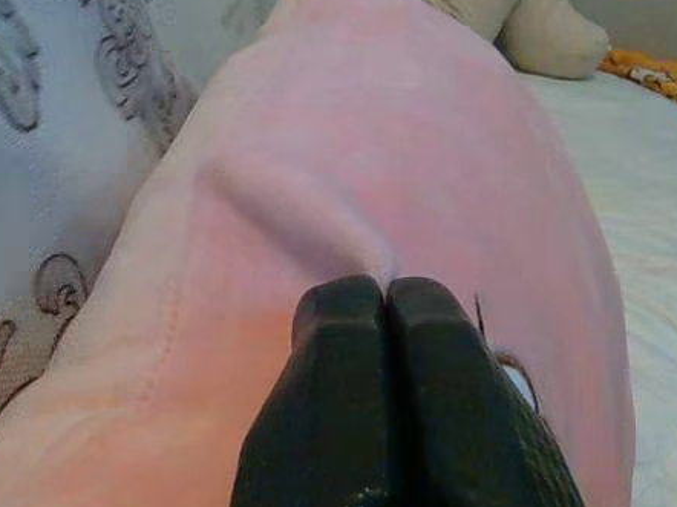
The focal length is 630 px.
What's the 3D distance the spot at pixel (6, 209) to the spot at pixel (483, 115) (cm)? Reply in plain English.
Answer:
A straight line from the spot at pixel (6, 209) to the spot at pixel (483, 115) would be 16.2 centimetres long.
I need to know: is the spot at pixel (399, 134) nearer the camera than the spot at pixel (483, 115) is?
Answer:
Yes
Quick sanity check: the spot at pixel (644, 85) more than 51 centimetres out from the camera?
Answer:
Yes
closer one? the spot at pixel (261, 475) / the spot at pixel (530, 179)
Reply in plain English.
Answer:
Of the spot at pixel (261, 475) and the spot at pixel (530, 179), the one in front from the camera's view is the spot at pixel (261, 475).
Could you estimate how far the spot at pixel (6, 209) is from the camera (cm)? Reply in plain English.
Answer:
The camera is separated from the spot at pixel (6, 209) by 17.8 centimetres.
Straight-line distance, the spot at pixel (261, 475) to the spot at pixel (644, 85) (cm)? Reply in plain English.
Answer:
distance from the spot at pixel (261, 475) to the spot at pixel (644, 85) is roughly 133.5 centimetres
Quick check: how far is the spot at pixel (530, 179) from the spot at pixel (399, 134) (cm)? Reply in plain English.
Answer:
The spot at pixel (530, 179) and the spot at pixel (399, 134) are 7.1 centimetres apart.
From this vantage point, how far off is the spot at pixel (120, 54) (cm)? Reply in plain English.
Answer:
Looking through the camera, the spot at pixel (120, 54) is about 27.1 centimetres away.
